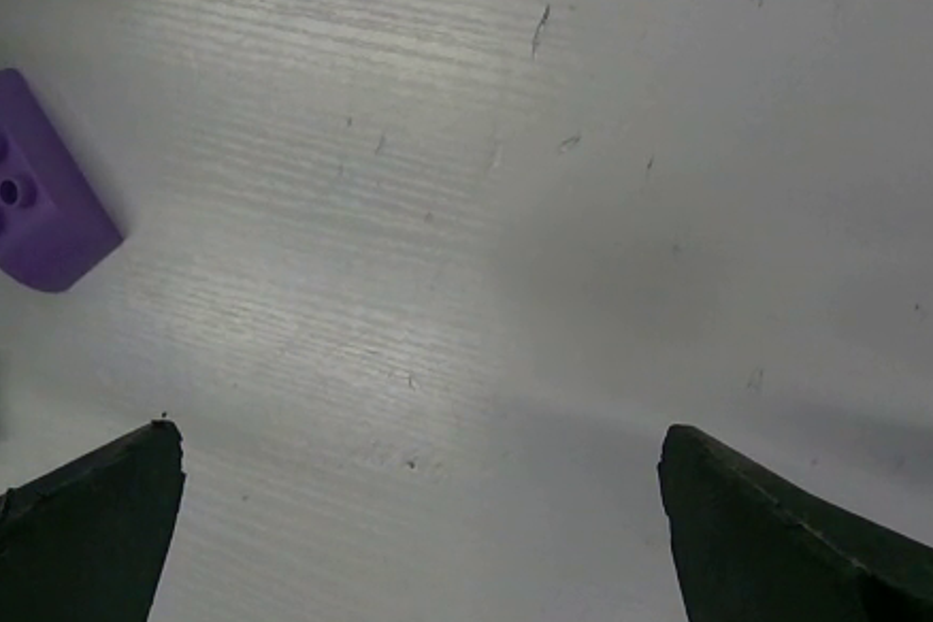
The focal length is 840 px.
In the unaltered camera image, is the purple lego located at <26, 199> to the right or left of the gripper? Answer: left
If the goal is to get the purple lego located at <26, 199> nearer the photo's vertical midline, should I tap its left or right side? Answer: left
